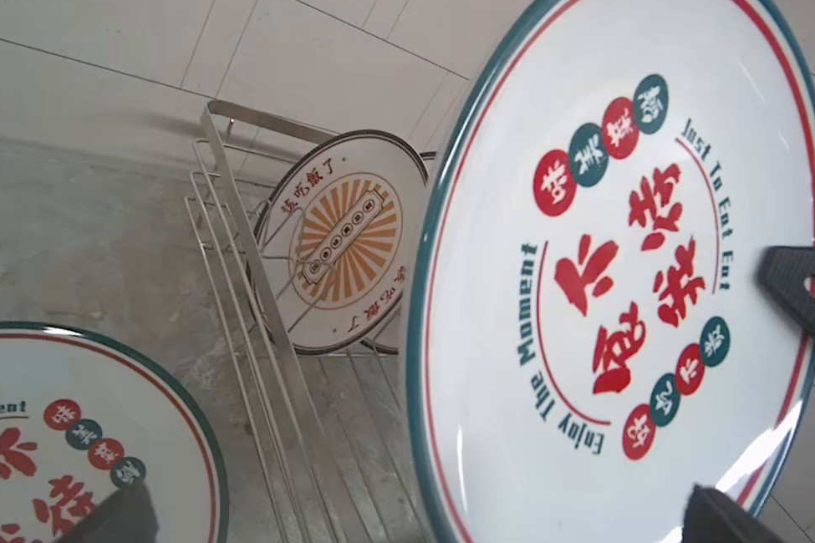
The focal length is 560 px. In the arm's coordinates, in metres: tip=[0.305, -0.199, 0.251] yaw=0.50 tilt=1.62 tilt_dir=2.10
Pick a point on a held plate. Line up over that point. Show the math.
Held plate: at (620, 286)
Spot straight below the gripper: below the picture
Gap right in the picture ≈ 0.069 m
Gap up in the picture ≈ 0.095 m
Picture right, in the arm's axes = (cos(yaw), sin(yaw)) = (cos(0.50), sin(0.50)) = (0.878, 0.479)
Picture up, in the arm's axes = (-sin(yaw), cos(yaw)) = (-0.479, 0.878)
Move = gap right × picture right + gap up × picture up = 0.069 × (0.878, 0.479) + 0.095 × (-0.479, 0.878) = (0.015, 0.116) m
New position = tip + move = (0.305, -0.199) + (0.015, 0.116) = (0.320, -0.083) m
Distance to move = √(0.015² + 0.116²) = 0.117 m
Lined up already (within 0.02 m)? 0.117 ≥ 0.02, so no
